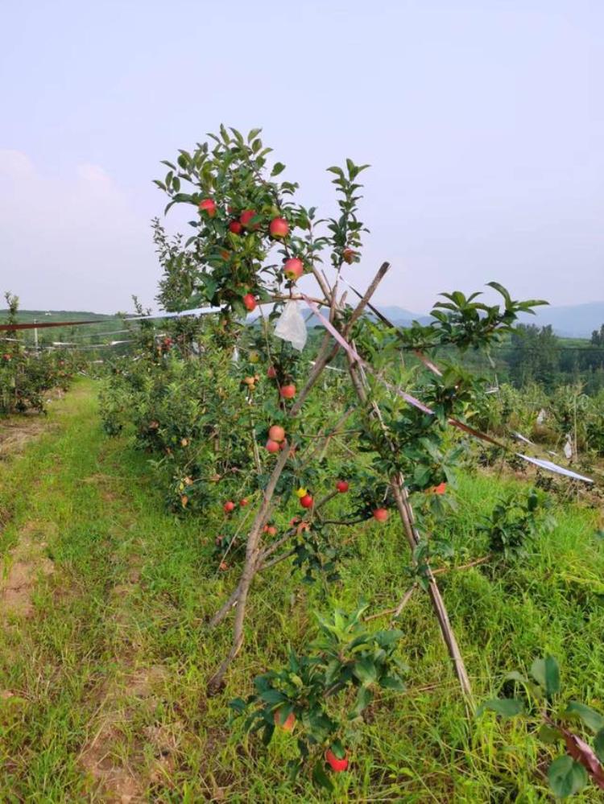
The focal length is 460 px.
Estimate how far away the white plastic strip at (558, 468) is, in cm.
190.5
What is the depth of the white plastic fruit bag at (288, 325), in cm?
142.9
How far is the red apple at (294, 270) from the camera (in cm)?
141.3
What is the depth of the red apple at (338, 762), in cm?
115.6
